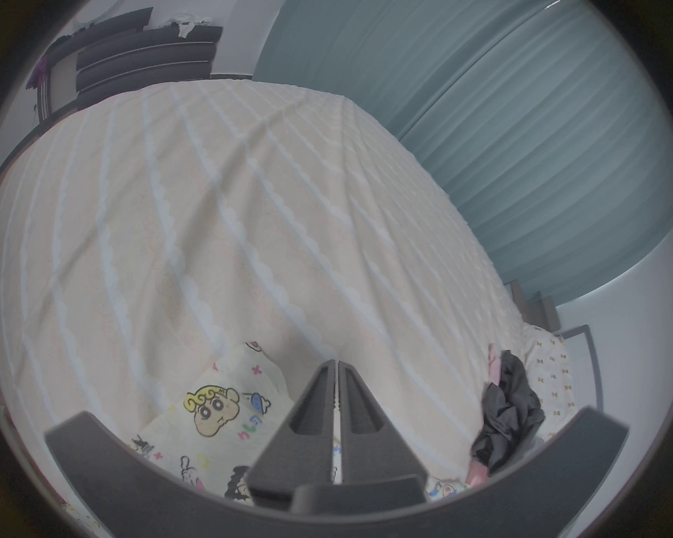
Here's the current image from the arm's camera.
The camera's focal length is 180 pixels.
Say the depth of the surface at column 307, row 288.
About 8.3 in.
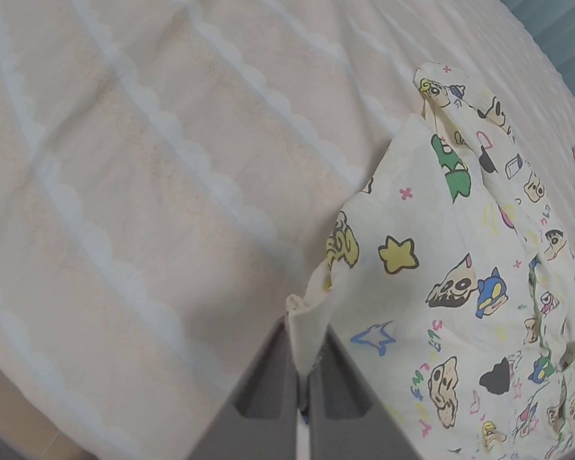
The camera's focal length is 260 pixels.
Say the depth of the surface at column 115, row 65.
About 5.5 in.
